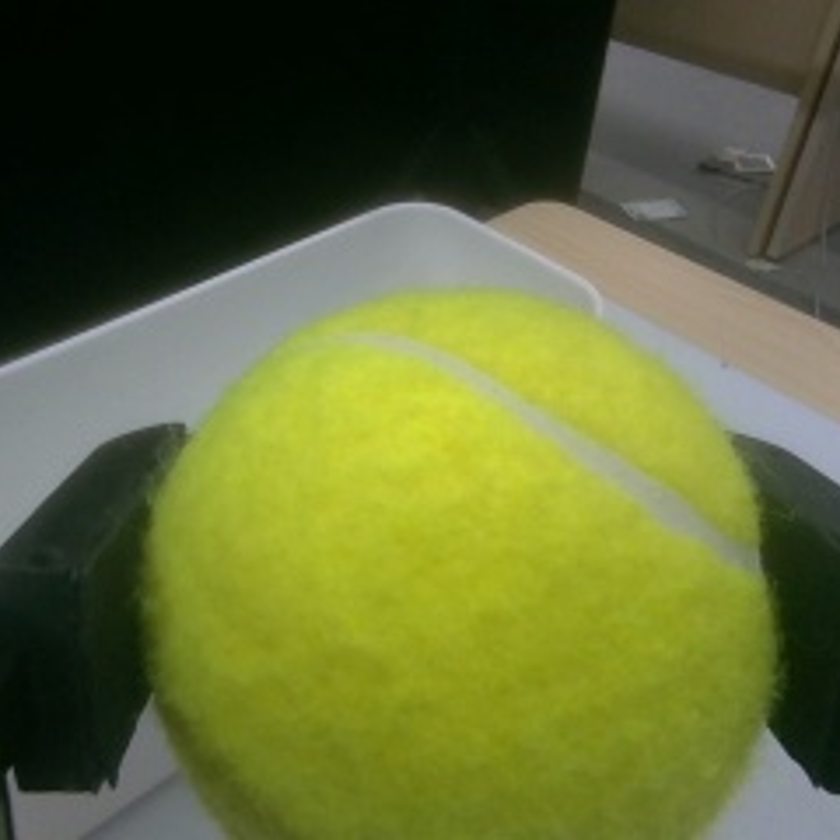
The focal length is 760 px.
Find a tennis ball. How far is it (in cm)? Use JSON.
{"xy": [463, 631], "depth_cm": 6.3}
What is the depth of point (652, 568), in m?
0.07
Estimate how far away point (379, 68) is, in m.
1.32
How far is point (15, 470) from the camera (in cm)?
23.1
